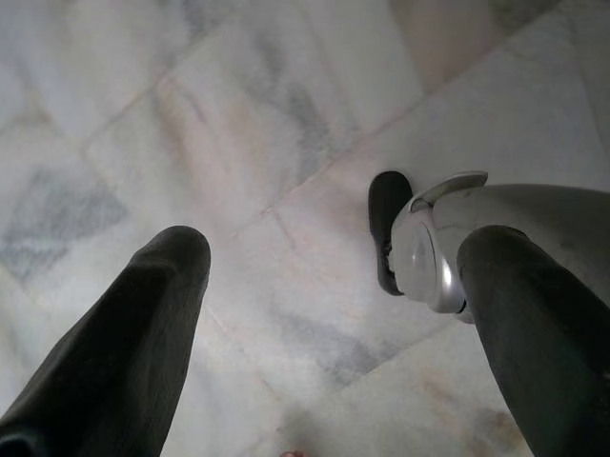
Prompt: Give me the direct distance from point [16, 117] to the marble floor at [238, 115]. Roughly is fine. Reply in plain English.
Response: approx 37cm

